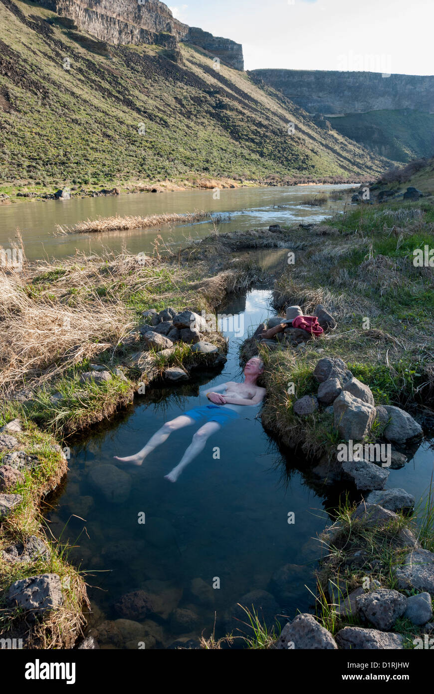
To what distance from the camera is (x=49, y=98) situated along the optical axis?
1747 inches

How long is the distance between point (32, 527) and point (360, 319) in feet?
20.9

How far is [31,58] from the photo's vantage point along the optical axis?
49250 mm

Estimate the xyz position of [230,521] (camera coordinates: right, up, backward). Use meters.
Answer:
(0.14, -1.76, -3.95)

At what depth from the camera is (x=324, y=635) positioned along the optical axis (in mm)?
2363

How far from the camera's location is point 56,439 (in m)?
4.98

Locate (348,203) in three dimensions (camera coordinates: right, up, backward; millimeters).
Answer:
(8903, 9644, -26391)

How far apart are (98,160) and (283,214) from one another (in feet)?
77.8

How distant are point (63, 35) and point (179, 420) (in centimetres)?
7991

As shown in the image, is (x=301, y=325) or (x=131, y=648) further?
(x=301, y=325)

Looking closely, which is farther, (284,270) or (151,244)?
(151,244)

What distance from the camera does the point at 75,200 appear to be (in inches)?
1064

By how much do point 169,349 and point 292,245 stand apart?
9.85 metres

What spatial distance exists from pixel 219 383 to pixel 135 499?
2906 mm

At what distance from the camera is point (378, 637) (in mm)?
2326

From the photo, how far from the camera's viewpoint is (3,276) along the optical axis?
26.7ft

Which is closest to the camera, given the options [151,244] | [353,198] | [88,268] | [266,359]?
[266,359]

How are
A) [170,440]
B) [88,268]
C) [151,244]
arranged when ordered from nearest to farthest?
1. [170,440]
2. [88,268]
3. [151,244]

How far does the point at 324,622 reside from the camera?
8.66 feet

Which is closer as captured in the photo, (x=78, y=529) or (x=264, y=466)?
(x=78, y=529)

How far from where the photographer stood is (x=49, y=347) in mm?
6430

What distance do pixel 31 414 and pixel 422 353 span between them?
5.77 m
